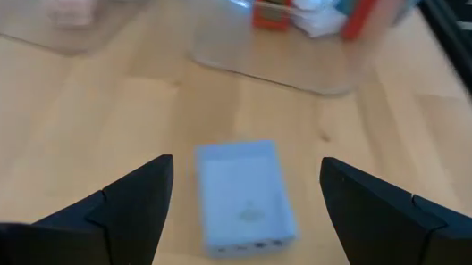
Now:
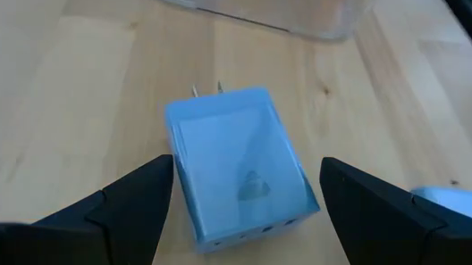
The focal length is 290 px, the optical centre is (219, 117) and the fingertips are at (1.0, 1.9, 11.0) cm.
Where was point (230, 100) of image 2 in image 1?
[245, 147]
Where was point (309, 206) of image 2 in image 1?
[291, 230]
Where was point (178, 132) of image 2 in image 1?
[203, 168]
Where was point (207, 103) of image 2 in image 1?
[227, 149]
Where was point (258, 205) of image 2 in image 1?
[254, 226]
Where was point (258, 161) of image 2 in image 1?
[258, 194]
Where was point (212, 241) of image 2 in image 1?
[215, 247]
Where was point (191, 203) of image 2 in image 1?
[205, 220]
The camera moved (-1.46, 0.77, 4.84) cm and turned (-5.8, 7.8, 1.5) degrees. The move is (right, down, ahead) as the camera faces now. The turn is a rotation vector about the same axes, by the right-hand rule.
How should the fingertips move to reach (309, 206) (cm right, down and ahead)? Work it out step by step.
In image 1: (291, 230)
Lens distortion: small
Without the rotation = (291, 230) rotated by (5.8, -7.8, -1.5) degrees = (251, 194)
Shift in x = 251 - 309 = -58 px
Pixels from centre = 251 - 219 = 32 px
Depth = (focal length * move right - pixels from centre * move ahead) / shift = (290 * (-1.46) - 32 * 4.84) / (-58) = (-423.4 - 154.88) / (-58) = -578.28 / (-58) = 10.0 cm
Right of the camera = (x - centre x) * depth / focal length = (309 - 219) * 10.0 / 290 = 3.1 cm
Down from the camera = (y - centre y) * depth / focal length = (206 - 117) * 10.0 / 290 = 3.1 cm
Offset = (right, down, depth) - fingertips = (3.1, 3.1, 10.0) - (1.0, 1.9, 11.0) = (2.1, 1.2, -1.0) cm
If I closed now, would that point be between the fingertips? maybe
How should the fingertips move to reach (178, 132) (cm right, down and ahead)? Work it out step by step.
In image 1: (203, 168)
Lens distortion: small, but the point shifts too little to triangulate reliably
Depth ≈ 11.0 cm
Right of the camera = (x - centre x) * depth / focal length = (178 - 219) * 11.0 / 290 = -1.6 cm
Down from the camera = (y - centre y) * depth / focal length = (132 - 117) * 11.0 / 290 = 0.6 cm
Offset = (right, down, depth) - fingertips = (-1.6, 0.6, 11.0) - (1.0, 1.9, 11.0) = (-2.6, -1.3, 0.0) cm
If I closed now, would that point be between the fingertips? maybe
